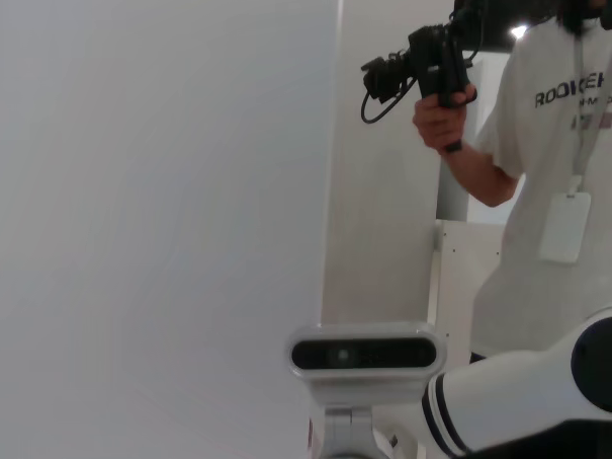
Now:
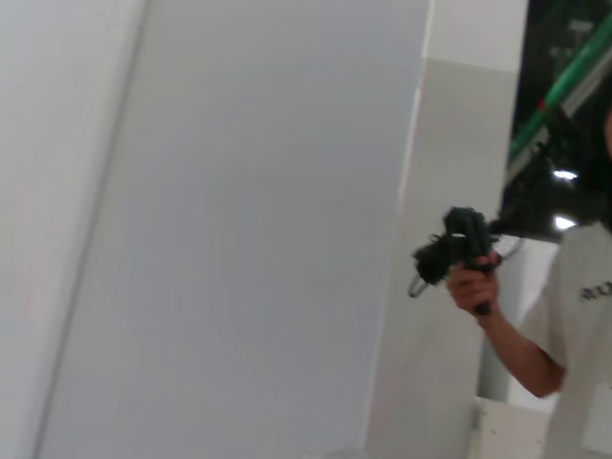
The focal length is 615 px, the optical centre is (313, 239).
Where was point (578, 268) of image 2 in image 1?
[532, 73]
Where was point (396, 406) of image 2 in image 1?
[357, 239]
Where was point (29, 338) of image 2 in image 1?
out of view
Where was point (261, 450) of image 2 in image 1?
[212, 307]
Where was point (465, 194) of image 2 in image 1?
[411, 6]
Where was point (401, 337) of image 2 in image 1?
[356, 171]
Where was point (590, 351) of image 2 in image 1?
[546, 160]
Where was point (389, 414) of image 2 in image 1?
[352, 248]
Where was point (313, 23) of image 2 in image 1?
out of view
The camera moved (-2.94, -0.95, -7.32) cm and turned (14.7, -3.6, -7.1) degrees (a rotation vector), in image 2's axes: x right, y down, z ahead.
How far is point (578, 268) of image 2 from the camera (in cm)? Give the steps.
Match in image 1: (532, 73)
Lens distortion: small
Corrected for the turn = (532, 73) rotated by (-14.7, 3.6, 7.1) degrees = (579, 263)
Parallax in y = 263 - 268 = -5 px, too small to triangulate
Estimated depth ≈ 110.0 cm
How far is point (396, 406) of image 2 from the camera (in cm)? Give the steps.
Match in image 1: (357, 239)
Lens distortion: small
Corrected for the turn = (357, 239) rotated by (-14.7, 3.6, 7.1) degrees = (388, 409)
Parallax in x = 388 - 396 = -8 px, too small to triangulate
Estimated depth ≈ 176.7 cm
